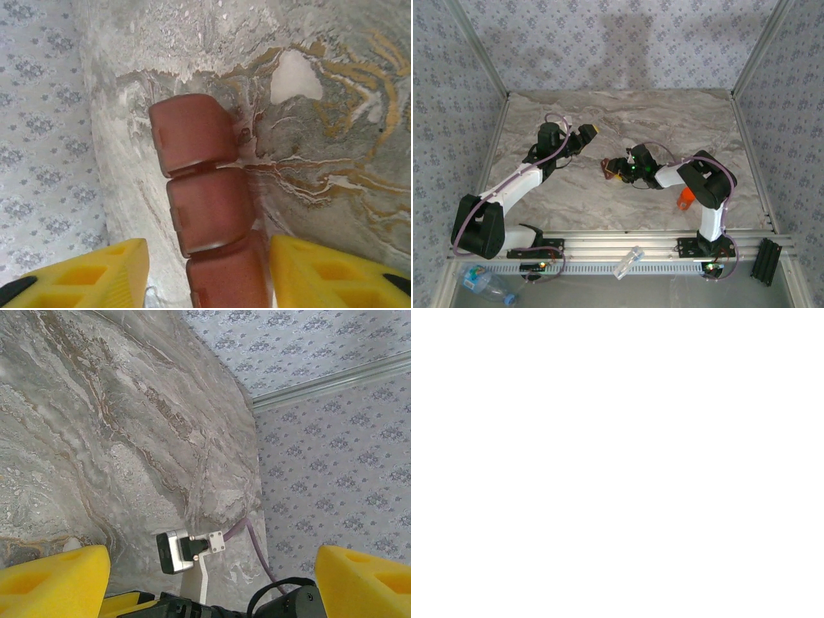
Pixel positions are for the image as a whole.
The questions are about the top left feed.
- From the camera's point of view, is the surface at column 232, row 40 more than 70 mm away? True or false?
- True.
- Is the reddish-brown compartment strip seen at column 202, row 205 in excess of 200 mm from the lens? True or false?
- False.
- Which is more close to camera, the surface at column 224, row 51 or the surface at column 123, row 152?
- The surface at column 224, row 51 is nearer.
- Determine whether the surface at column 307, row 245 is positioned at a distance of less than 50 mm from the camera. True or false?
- False.
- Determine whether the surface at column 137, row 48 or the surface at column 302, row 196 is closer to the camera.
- The surface at column 302, row 196 is closer to the camera.
